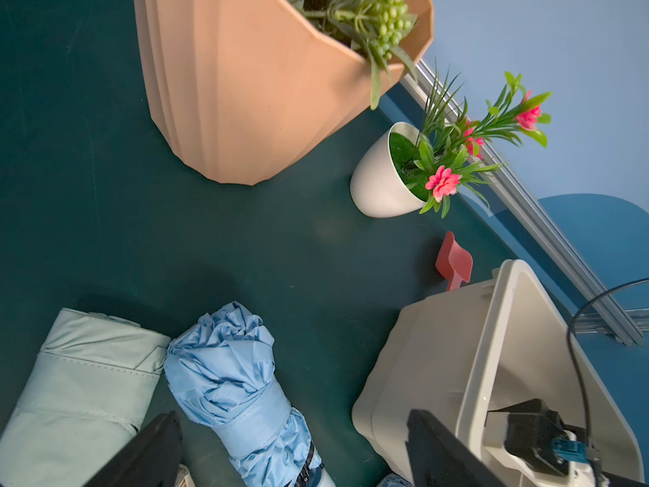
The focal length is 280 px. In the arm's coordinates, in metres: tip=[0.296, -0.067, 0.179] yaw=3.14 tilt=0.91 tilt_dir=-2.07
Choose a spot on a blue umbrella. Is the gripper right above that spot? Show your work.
Blue umbrella: pixel (219, 362)
Where the gripper would land: (209, 379)
Offset right in the image ≈ 0.005 m
Offset up in the image ≈ 0.009 m
Image right, in the arm's axes = (cos(yaw), sin(yaw)) = (cos(3.14), sin(3.14)) = (-1.000, 0.002)
Image up, in the arm's axes = (-sin(yaw), cos(yaw)) = (-0.002, -1.000)
Move = offset right × image right + offset up × image up = 0.005 × (-1.000, 0.002) + 0.009 × (-0.002, -1.000) = (-0.005, -0.009) m
New position = tip + move = (0.296, -0.067) + (-0.005, -0.009) = (0.291, -0.076) m
Distance to move = √((-0.005)² + (-0.009)²) = 0.010 m
Lined up (within 0.02 m)? 0.010 < 0.02, so yes
